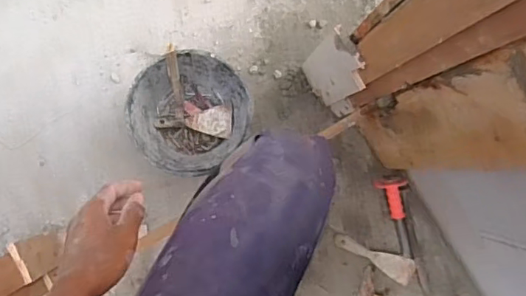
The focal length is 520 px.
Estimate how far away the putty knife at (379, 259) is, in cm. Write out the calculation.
Opposite edges: (334, 236), (413, 275)
Real size across the view ≈ 22.2 cm
Apparent size = √((413 - 334)² + (275 - 236)²) = 88 px
Distance from the camera = focal length · real size / apparent size = 520 · 22.2 / 88 = 131.2 cm
